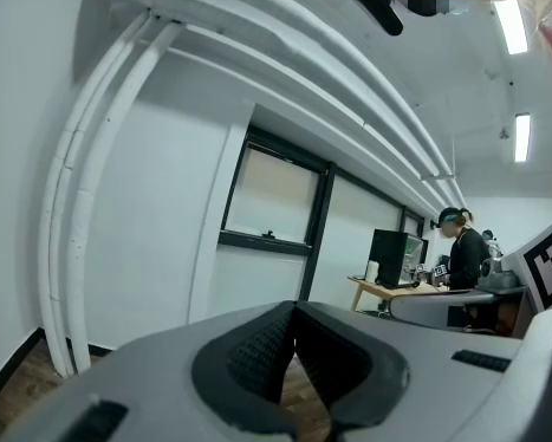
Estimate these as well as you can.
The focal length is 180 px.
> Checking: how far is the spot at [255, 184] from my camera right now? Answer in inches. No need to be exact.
Roughly 56 in.
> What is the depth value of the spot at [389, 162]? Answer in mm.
Roughly 1689 mm.
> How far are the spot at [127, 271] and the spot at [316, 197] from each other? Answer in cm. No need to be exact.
Roughly 157 cm.
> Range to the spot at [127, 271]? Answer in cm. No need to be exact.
Roughly 80 cm.
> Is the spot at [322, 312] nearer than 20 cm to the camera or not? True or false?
True.
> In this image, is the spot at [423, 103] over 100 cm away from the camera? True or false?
True.
